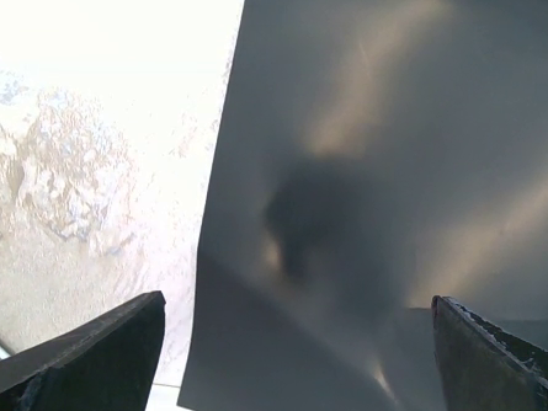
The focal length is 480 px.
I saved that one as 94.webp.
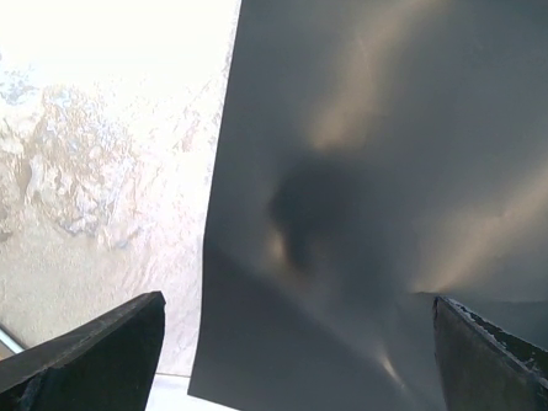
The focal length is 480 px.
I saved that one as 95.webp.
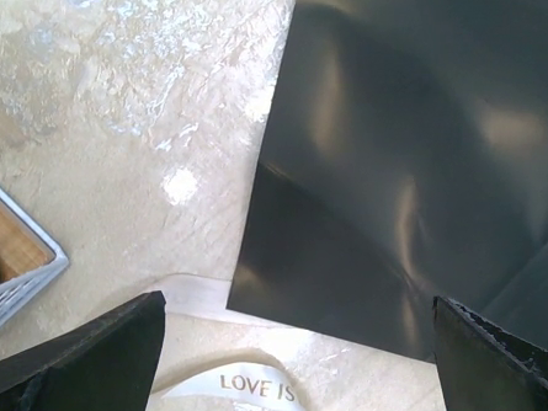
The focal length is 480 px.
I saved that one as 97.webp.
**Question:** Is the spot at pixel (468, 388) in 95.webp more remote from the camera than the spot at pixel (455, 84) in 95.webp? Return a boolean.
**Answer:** false

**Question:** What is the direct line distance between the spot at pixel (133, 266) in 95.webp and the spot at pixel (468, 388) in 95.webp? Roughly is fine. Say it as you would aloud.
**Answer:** nineteen centimetres

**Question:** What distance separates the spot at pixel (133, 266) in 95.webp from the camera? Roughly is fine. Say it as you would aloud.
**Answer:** twenty-six centimetres

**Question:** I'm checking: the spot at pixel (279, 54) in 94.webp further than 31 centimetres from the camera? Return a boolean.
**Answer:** false

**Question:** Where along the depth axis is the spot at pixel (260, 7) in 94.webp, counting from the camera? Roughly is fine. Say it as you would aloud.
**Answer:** twenty-two centimetres

